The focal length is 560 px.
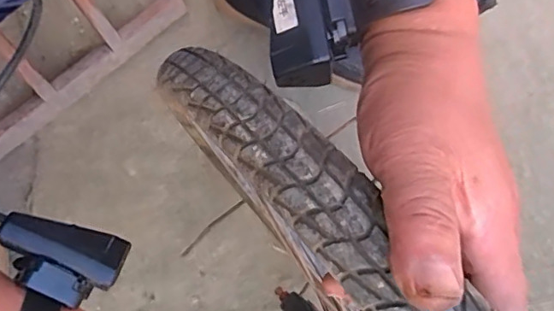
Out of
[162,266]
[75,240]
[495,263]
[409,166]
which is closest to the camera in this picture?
[409,166]

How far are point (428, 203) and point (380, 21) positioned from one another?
9.5cm

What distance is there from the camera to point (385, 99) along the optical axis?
0.22m

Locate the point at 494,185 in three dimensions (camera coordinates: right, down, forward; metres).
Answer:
(0.084, 0.012, 0.215)

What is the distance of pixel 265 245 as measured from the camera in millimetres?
736

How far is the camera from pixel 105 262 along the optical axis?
32.0 centimetres

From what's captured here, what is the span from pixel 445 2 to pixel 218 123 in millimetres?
112

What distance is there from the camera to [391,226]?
0.19 metres

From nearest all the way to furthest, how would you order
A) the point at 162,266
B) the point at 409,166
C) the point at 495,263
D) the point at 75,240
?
the point at 409,166, the point at 495,263, the point at 75,240, the point at 162,266

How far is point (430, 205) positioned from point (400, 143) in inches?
1.07

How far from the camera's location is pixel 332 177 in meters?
0.21

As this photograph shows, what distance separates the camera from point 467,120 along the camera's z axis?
218 millimetres

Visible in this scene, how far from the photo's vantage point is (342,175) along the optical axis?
0.22m

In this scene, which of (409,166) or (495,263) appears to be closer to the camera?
(409,166)

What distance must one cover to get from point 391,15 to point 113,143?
0.57 meters

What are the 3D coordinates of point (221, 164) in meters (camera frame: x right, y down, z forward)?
(-0.054, 0.009, 0.547)

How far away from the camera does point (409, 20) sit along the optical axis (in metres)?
0.24

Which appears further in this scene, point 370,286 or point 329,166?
point 329,166

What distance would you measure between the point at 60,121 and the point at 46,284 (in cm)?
48.6

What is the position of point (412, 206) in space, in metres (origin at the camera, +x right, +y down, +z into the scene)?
(0.045, 0.017, 0.187)

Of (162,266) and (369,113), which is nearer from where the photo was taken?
(369,113)

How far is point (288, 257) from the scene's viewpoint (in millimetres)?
734

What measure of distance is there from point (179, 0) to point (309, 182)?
60.9cm
